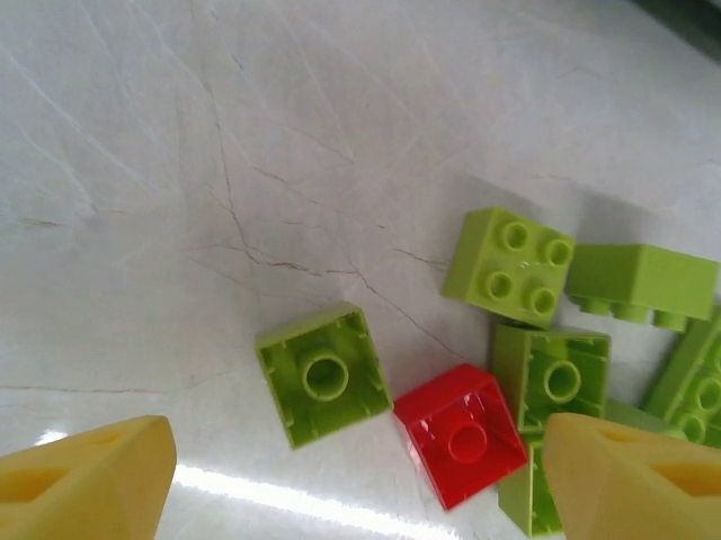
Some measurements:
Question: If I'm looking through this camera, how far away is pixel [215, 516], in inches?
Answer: 5.6

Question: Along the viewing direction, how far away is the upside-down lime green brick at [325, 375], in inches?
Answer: 5.2

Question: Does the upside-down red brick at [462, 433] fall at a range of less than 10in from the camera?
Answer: Yep

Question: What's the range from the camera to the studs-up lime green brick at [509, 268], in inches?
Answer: 5.5

